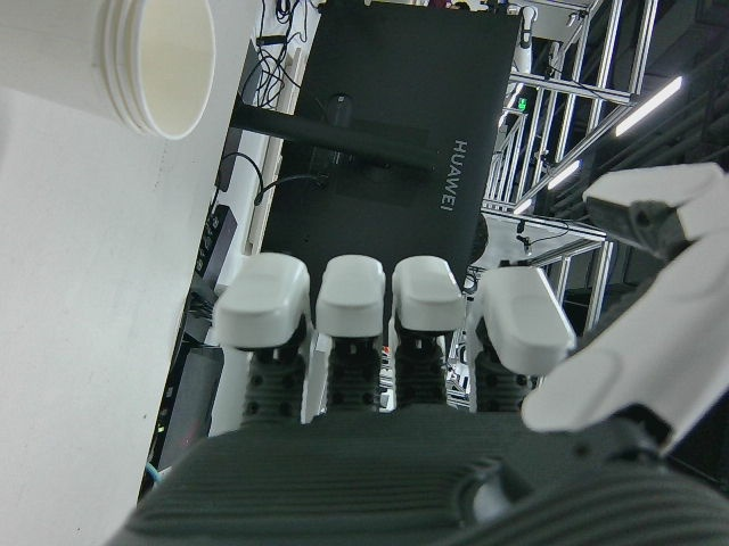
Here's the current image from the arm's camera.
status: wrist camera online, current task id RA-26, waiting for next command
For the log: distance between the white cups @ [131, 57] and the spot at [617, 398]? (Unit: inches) 8.9 inches
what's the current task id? RA-26
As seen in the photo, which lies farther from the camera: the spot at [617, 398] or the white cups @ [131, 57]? the white cups @ [131, 57]
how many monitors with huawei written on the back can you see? there is one.
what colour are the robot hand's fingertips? white
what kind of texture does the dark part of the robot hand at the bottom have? ridged, with lines
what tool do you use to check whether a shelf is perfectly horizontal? a spirit level
